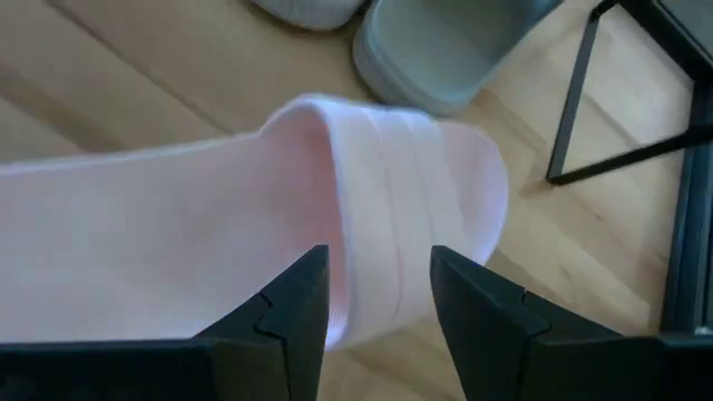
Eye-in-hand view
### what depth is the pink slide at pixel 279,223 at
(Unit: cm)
15.0 cm

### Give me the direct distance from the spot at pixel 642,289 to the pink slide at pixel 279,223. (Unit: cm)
28.4 cm

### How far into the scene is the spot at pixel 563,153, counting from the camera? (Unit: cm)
27.0 cm

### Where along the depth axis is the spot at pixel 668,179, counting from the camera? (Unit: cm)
32.1 cm

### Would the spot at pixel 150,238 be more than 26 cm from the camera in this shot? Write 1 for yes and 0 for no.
0

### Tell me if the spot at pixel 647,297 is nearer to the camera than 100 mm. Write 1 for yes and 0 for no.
0

